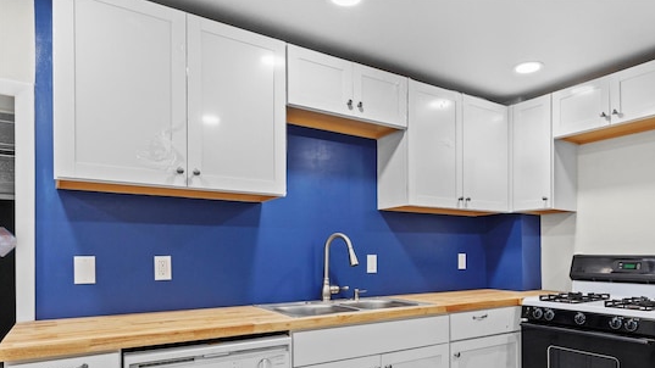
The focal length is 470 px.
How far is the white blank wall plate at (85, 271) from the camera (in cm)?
212.7
